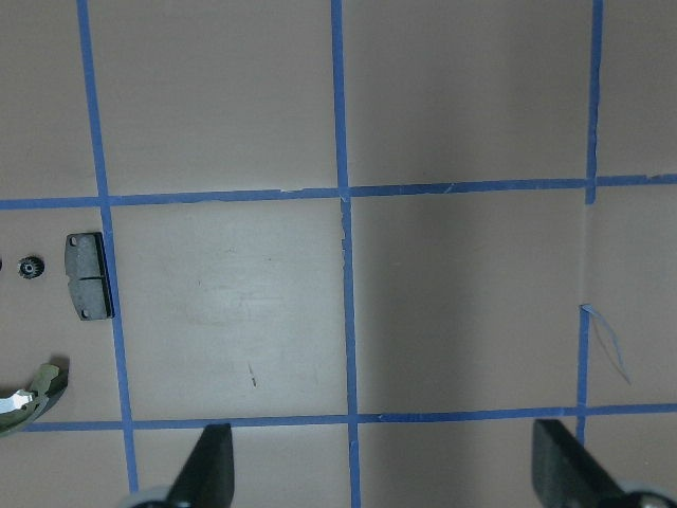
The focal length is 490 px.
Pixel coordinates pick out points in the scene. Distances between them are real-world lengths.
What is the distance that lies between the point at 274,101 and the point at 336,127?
0.07 metres

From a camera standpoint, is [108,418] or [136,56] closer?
[136,56]

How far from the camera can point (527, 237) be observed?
48.9 cm

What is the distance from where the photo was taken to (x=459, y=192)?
0.48 m

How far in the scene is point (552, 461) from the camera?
5.13 inches

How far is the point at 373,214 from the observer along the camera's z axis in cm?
48.7

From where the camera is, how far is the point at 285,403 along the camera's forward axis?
51.7cm

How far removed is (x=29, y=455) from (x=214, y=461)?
532 millimetres

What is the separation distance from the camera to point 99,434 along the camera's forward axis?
52.4cm

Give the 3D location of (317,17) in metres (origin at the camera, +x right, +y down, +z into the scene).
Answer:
(-0.022, -0.223, 0.459)

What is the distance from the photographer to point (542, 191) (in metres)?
0.48

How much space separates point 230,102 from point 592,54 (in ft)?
1.14

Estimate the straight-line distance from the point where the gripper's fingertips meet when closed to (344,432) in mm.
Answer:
384

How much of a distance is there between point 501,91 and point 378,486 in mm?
426

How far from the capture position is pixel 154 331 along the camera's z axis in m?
0.51

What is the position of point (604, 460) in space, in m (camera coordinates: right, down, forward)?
(0.282, 0.220, 0.525)

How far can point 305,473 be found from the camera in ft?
1.74

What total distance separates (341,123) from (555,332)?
304 millimetres

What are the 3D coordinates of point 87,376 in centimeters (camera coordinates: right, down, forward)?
(-26.7, 12.6, 51.4)

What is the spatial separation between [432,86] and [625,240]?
0.25m

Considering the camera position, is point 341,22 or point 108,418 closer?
point 341,22

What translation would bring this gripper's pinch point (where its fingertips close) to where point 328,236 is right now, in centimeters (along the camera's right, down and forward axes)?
(-2.5, -7.7, 33.0)

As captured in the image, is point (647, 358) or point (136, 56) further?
point (647, 358)

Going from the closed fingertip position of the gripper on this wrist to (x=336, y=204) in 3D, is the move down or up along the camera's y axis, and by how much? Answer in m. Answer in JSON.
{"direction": "up", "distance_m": 0.108}

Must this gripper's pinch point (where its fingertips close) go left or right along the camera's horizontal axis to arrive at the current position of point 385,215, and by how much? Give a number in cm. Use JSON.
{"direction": "right", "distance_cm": 3.1}
